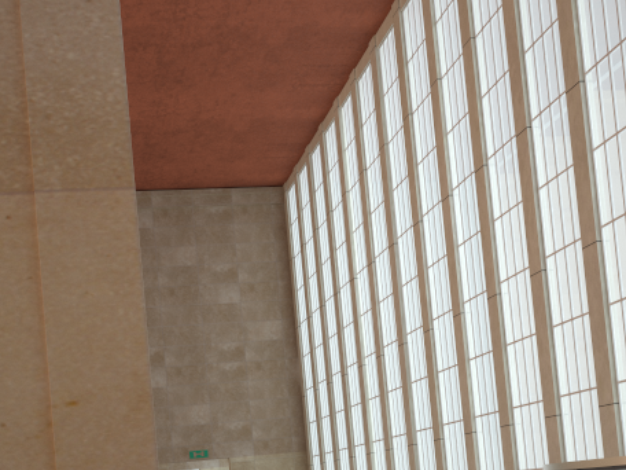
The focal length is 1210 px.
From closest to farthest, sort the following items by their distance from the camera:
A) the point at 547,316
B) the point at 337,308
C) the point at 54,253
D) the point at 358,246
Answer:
the point at 54,253, the point at 547,316, the point at 358,246, the point at 337,308

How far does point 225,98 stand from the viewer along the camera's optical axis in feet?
162

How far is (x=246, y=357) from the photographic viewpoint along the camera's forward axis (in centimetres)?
6141

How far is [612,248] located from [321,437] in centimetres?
3341

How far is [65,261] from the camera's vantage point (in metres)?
6.89

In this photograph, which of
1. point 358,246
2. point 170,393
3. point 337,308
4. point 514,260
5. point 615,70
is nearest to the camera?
point 615,70

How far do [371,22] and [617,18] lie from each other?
18.4 m

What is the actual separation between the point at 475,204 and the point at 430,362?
6.66m

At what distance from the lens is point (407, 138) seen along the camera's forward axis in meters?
40.3

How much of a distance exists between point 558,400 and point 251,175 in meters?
34.4

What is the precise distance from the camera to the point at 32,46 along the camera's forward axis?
23.4ft

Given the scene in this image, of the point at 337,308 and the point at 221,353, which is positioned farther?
the point at 221,353

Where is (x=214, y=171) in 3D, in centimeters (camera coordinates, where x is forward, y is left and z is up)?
(5971, 466, 297)

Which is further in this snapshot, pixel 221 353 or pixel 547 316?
pixel 221 353

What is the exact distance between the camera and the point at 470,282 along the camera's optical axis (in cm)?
3487

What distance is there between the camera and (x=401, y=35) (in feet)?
133

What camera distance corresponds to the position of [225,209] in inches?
2476

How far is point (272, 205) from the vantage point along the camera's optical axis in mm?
63389

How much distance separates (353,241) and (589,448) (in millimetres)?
23080

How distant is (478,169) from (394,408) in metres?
13.3

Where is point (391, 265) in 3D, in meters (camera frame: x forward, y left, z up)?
(42.83, -2.77, -1.08)

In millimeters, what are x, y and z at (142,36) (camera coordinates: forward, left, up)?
(42539, 5660, 6519)

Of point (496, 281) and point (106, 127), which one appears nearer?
point (106, 127)
